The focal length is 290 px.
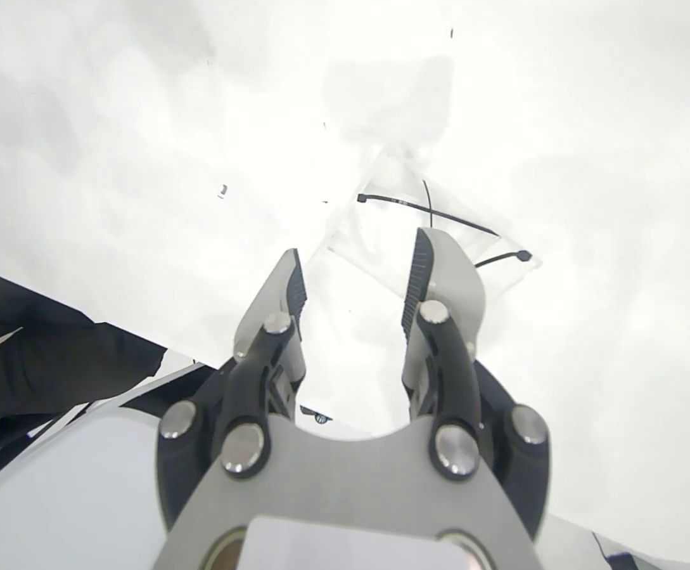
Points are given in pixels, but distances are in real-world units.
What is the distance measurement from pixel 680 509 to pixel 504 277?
0.274 meters

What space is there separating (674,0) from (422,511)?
7.92 inches

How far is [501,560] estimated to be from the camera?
5.4 centimetres

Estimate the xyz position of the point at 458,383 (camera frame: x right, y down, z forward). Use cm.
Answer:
(2.8, 2.4, 7.3)

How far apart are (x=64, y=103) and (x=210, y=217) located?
12.3cm

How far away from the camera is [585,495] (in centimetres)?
27.4

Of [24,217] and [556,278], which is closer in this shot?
[556,278]

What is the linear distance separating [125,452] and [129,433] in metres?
0.018

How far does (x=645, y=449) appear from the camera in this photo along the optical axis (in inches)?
8.94

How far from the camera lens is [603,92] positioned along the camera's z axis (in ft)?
0.384

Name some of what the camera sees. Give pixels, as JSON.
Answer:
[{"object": "clear bag", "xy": [381, 183]}]

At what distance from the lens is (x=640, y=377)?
0.638 feet

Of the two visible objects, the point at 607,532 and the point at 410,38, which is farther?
the point at 607,532

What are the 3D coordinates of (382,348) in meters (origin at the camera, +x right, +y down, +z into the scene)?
(0.032, 0.050, 0.242)

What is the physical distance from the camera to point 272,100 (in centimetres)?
15.5

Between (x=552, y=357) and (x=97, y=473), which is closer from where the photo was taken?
(x=552, y=357)

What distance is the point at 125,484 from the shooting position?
32.0 centimetres

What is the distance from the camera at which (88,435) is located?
1.099 feet
